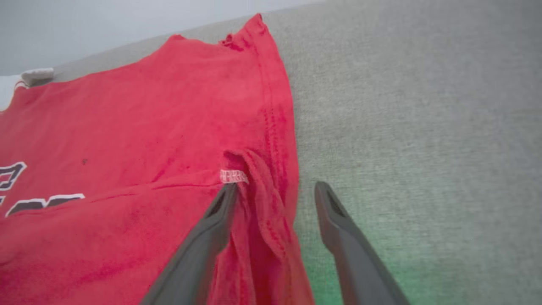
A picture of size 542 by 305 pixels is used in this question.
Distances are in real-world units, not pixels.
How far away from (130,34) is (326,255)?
496mm

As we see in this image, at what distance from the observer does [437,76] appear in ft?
0.49

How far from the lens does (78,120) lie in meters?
0.17

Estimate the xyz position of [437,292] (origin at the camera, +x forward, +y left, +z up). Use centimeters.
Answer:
(9.4, -7.9, -6.7)

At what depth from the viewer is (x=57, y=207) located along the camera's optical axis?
137 mm

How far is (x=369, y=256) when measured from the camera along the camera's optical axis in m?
0.07

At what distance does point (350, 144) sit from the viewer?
0.13 metres

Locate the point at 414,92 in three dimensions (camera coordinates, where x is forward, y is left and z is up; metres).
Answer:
(0.145, -0.102, 0.042)

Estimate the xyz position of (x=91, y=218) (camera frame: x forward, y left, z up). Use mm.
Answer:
(125, 110, -42)

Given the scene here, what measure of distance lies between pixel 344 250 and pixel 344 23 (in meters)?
0.20

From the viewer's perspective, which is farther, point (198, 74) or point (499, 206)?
point (198, 74)

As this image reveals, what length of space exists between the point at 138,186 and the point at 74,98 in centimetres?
13.6

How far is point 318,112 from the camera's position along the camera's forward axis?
0.15 meters

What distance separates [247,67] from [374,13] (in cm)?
13.9

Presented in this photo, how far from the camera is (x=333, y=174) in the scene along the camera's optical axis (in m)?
0.13

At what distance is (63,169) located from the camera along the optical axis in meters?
0.15

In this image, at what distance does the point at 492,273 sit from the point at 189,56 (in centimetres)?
24.1

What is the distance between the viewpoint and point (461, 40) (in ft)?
0.54

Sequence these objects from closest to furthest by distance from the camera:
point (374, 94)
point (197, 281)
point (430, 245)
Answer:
point (197, 281) < point (430, 245) < point (374, 94)

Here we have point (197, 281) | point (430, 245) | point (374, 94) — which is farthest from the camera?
point (374, 94)

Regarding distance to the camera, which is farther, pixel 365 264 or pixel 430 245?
pixel 430 245

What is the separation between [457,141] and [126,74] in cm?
26.5

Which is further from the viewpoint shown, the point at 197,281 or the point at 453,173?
the point at 453,173
